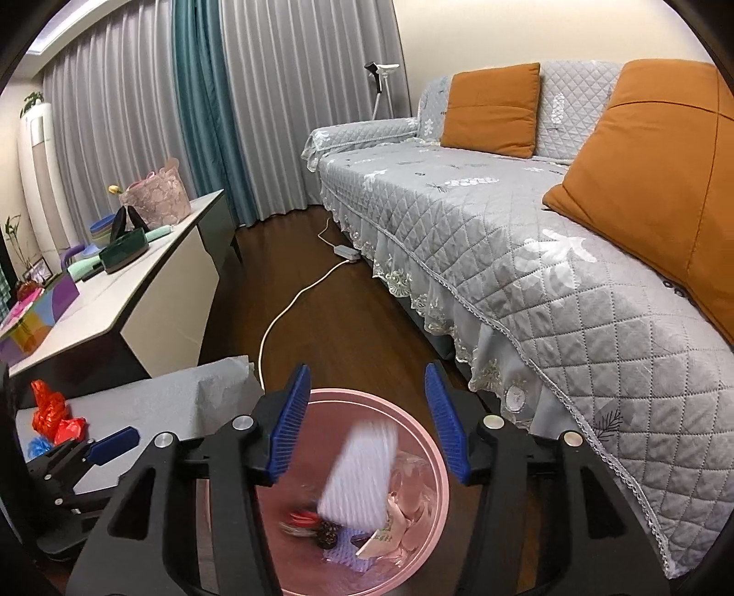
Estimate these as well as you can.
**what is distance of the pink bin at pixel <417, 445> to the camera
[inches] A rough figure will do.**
roughly 11 inches

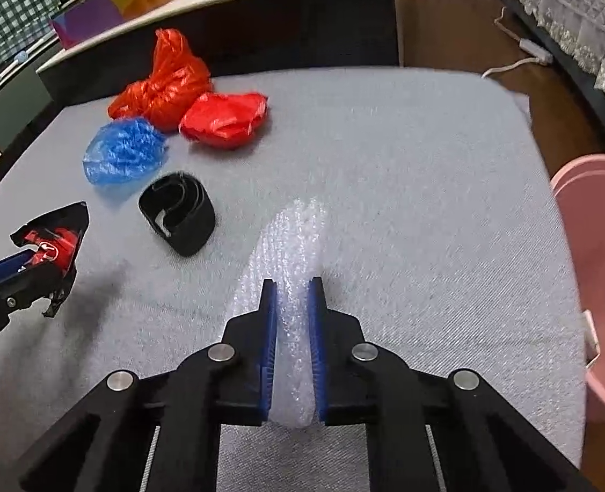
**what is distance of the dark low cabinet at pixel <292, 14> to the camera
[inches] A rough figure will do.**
roughly 10 inches

